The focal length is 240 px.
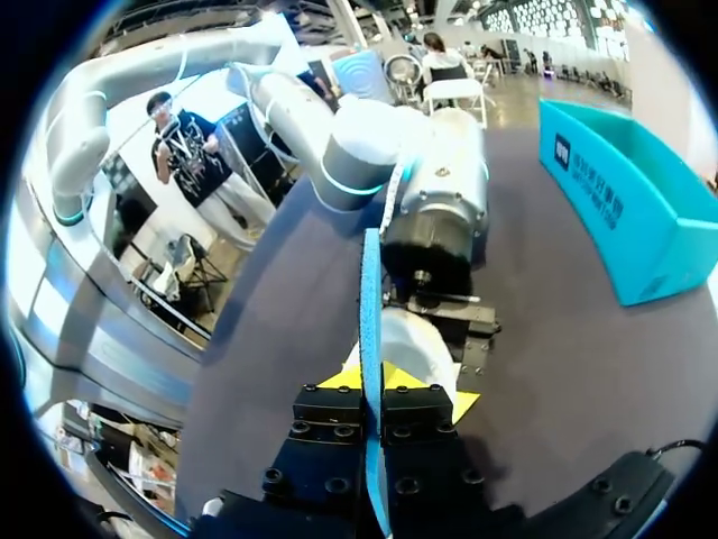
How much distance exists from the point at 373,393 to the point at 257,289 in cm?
36.8

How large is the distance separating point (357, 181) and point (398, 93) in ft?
10.114

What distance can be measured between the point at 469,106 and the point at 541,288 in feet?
11.561

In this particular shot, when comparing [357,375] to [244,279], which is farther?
[244,279]

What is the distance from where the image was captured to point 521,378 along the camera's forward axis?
18.3cm

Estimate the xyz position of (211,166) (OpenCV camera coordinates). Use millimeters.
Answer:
(-1114, -747, 1203)

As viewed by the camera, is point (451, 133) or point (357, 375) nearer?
point (357, 375)

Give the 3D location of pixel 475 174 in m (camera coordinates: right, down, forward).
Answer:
(0.107, -0.108, 0.220)

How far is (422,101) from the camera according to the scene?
2505 mm

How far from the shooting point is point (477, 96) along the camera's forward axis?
4.208 feet

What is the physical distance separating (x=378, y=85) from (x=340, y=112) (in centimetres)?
283.6

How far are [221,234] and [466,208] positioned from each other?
1850 mm

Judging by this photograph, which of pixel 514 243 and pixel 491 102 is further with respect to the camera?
pixel 491 102

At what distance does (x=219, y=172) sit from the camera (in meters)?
1.255

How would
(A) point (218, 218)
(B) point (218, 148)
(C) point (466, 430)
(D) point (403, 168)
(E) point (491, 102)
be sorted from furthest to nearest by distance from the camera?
(E) point (491, 102)
(A) point (218, 218)
(B) point (218, 148)
(D) point (403, 168)
(C) point (466, 430)

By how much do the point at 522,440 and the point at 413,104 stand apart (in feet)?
11.796

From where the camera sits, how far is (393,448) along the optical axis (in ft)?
0.197

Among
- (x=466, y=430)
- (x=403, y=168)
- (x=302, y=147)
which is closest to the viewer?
(x=466, y=430)

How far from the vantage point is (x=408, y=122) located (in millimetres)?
240

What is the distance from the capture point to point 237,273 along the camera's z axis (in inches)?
75.17

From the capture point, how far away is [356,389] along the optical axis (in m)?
0.088

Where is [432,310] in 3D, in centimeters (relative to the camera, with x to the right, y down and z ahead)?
(4.8, 2.8, 19.0)

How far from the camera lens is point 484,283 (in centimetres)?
26.2
